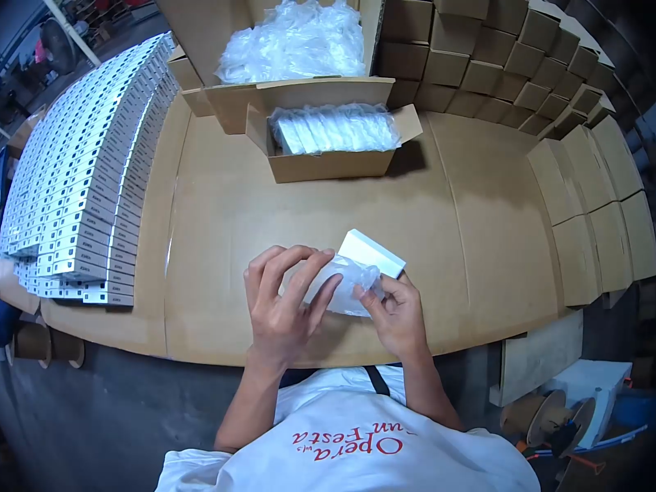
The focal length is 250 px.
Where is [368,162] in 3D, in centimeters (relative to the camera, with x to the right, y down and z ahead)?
(8.0, -16.2, 46.9)

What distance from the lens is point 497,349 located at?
110.2 cm

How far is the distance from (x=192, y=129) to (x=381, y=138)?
1.498 ft

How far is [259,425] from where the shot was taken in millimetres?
295

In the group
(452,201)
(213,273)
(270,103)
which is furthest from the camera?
(452,201)

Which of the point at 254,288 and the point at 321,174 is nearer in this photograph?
the point at 254,288

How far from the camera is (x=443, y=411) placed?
29.0cm

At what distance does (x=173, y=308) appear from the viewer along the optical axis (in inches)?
16.31

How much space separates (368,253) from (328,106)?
26.4 centimetres

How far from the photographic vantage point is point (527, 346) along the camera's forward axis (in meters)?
0.99

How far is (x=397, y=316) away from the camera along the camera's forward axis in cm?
28.8

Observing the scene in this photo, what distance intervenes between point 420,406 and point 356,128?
1.485 feet

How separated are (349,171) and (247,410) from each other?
443 mm

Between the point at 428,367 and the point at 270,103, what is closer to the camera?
the point at 428,367

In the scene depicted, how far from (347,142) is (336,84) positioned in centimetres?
10.1

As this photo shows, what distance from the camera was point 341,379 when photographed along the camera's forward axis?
436mm

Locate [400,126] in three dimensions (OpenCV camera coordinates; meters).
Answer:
(0.127, -0.204, 0.388)

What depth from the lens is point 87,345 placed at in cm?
99.8

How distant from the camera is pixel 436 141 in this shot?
517mm

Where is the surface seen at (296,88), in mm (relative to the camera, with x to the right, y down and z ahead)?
(-45, -246, 338)

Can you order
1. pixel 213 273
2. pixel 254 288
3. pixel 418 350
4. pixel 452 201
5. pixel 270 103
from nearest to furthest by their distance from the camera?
pixel 254 288 < pixel 418 350 < pixel 270 103 < pixel 213 273 < pixel 452 201

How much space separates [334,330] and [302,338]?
155mm
